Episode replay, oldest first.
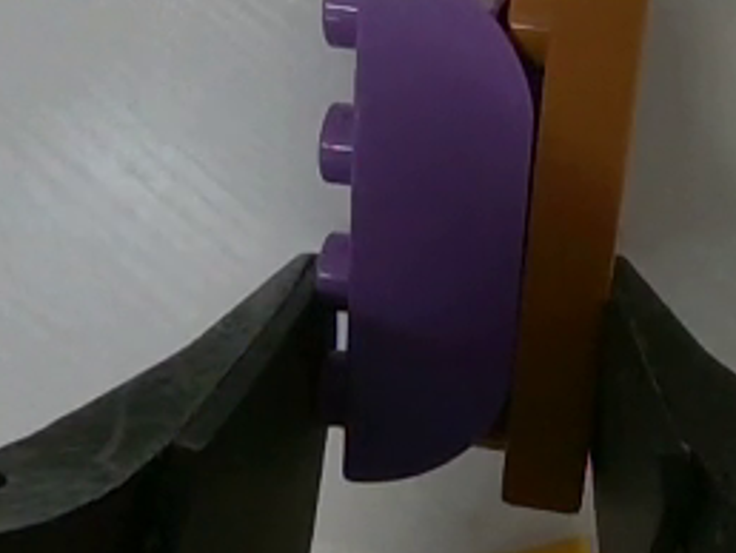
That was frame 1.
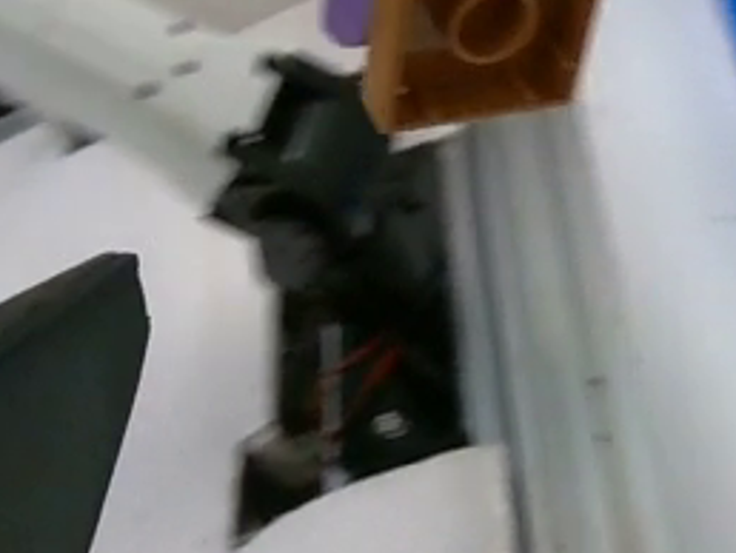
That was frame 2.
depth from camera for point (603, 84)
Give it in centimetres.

61.9 centimeters

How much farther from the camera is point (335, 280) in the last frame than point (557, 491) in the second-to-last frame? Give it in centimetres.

41.5 centimeters

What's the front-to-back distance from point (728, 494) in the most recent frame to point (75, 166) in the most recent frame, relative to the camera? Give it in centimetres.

40.3 centimeters

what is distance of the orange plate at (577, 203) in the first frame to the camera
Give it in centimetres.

11.6 centimeters

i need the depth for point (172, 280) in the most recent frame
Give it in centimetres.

71.9 centimeters

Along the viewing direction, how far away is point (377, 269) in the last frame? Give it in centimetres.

55.6 centimeters

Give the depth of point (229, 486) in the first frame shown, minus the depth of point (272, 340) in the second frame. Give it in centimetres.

-54.5 centimeters

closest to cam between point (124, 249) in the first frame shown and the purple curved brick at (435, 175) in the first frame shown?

the purple curved brick at (435, 175) in the first frame shown

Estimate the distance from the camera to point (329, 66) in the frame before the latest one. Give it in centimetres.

14.9 centimeters

